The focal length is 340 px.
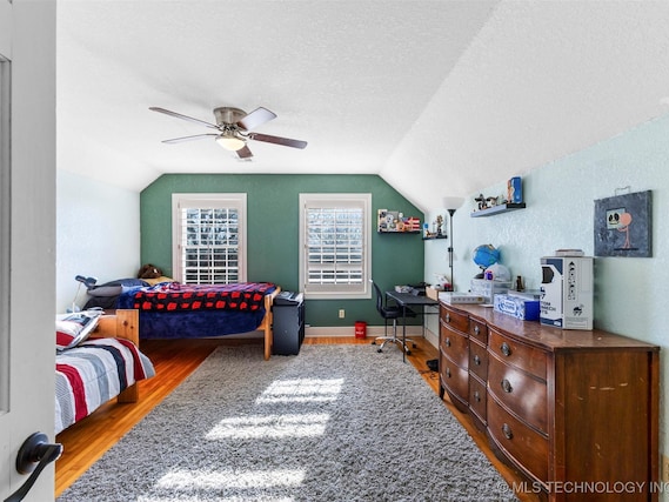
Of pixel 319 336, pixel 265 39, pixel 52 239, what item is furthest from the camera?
pixel 319 336

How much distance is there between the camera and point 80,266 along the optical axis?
384 cm

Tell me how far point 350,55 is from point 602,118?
1403 mm

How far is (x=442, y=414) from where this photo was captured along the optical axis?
2605 millimetres

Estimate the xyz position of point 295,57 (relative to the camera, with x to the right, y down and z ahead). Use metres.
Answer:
(-0.23, -1.16, 2.05)

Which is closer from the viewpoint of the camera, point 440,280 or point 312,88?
point 312,88

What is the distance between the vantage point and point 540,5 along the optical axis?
1469 millimetres

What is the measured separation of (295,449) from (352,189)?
142 inches

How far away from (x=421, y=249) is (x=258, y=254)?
2416 millimetres

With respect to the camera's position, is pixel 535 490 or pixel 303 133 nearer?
pixel 535 490

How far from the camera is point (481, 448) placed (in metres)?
2.19

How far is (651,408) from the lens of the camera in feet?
5.00

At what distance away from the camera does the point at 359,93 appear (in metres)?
2.51

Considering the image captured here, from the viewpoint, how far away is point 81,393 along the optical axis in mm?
2195

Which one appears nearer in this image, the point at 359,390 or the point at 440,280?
the point at 359,390

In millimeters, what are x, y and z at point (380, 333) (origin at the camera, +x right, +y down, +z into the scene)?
(669, 1196, 4961)

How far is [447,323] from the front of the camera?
2.79 m

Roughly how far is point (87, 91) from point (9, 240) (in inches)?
101

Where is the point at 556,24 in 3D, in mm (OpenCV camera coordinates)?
(977, -998, 1495)

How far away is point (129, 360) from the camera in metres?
2.73

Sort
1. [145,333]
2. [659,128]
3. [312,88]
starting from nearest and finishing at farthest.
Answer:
[659,128] → [312,88] → [145,333]

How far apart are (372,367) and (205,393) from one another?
166 cm

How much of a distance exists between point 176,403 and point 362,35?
2.99 metres
